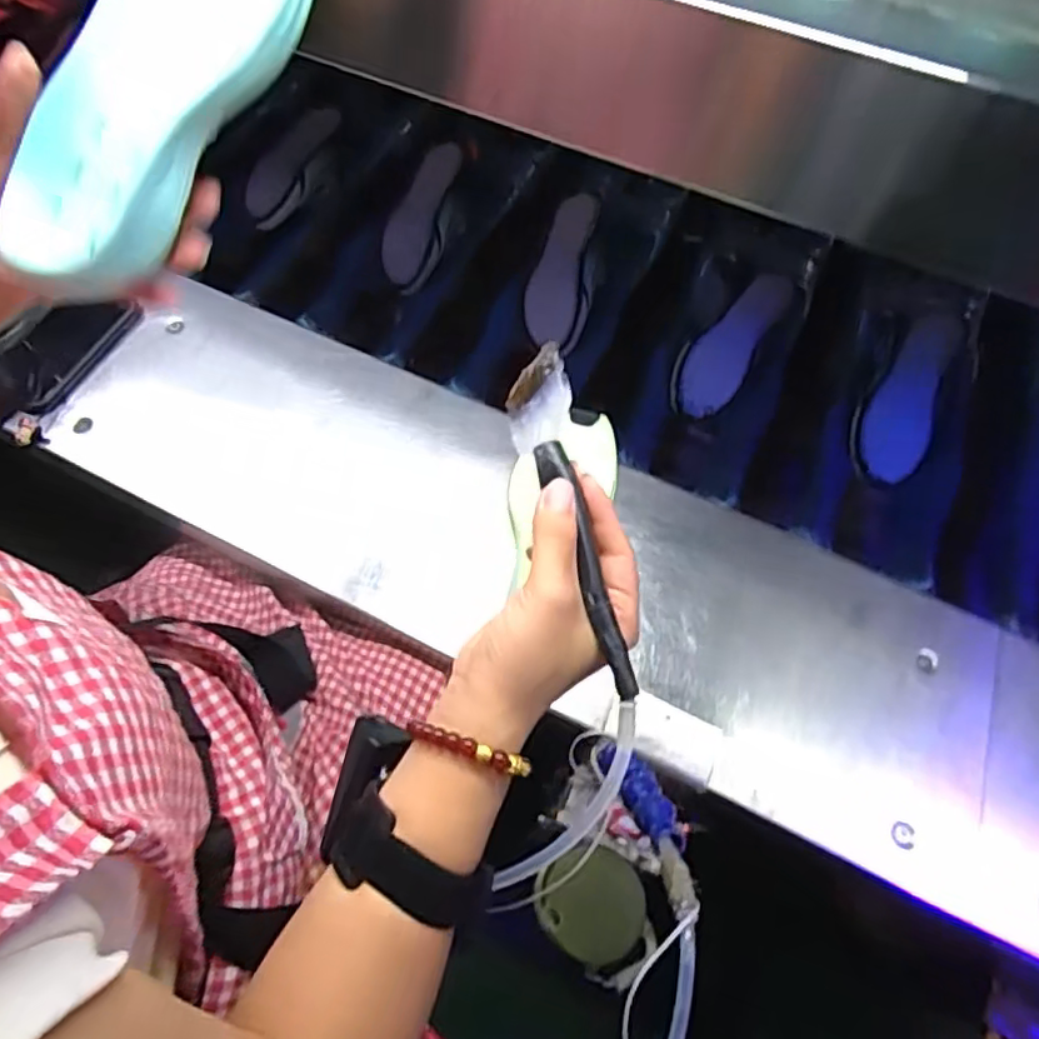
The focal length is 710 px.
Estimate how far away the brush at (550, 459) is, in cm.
34.0
